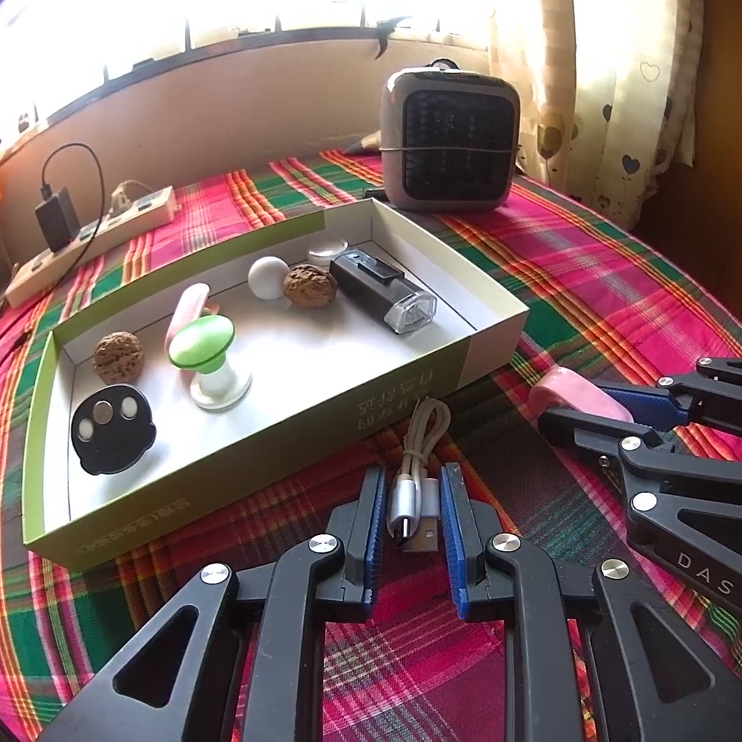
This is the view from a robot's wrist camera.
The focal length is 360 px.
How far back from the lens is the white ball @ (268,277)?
18.8 centimeters.
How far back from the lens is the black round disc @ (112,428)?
11.7 centimeters.
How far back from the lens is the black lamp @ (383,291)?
17.9 centimeters.
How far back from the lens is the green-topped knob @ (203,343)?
13.4 centimeters.
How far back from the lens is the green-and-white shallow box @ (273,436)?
11.0 centimeters.
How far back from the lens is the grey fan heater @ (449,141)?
23.8 centimeters.
